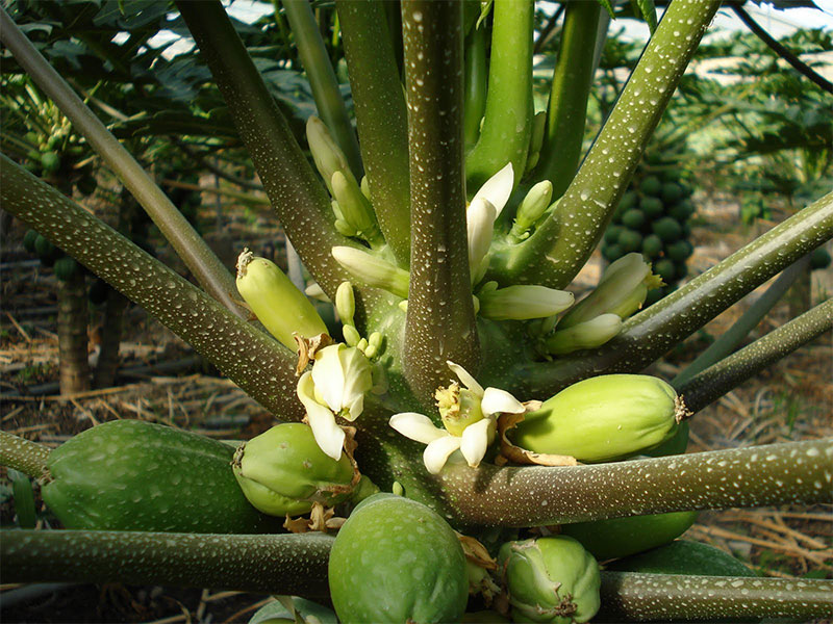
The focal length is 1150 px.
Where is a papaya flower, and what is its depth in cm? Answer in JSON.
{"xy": [458, 421], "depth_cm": 54.4}
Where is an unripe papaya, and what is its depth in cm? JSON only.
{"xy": [148, 483], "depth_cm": 53.4}
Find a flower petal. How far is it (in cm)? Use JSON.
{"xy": [320, 419], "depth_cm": 53.1}
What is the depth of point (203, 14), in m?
0.530
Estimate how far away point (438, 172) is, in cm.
46.6
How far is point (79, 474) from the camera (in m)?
0.529
